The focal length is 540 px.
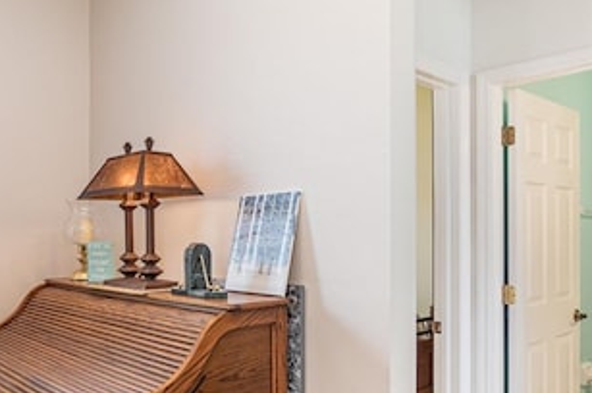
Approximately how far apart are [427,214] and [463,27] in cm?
190

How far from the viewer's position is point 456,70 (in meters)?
2.61

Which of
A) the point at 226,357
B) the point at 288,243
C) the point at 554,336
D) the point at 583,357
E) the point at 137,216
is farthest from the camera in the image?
the point at 583,357

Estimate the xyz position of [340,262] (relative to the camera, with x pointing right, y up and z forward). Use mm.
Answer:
(119, -204, 1670)

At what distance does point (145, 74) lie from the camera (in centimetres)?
248

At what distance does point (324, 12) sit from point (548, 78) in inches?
48.8

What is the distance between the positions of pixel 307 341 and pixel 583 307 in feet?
8.57

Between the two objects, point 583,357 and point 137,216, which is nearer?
point 137,216

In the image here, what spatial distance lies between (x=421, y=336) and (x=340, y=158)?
2.34 meters

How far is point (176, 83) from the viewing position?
2303 millimetres

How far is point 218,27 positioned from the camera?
2128 millimetres

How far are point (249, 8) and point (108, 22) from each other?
1089 mm

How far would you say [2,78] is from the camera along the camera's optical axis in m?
2.51

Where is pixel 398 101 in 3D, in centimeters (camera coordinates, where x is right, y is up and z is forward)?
(27, 26, 162)

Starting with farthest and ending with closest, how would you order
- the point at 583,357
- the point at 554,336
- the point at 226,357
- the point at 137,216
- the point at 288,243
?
the point at 583,357 > the point at 554,336 > the point at 137,216 > the point at 288,243 > the point at 226,357

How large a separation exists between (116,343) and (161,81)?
1229mm

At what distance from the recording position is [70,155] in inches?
108

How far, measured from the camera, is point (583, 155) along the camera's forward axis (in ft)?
12.0

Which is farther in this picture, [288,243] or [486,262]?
[486,262]

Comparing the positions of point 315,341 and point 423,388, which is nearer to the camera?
point 315,341

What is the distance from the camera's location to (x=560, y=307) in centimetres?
300

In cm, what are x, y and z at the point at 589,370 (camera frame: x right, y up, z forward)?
(173, -108, 361)

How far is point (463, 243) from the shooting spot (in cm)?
256
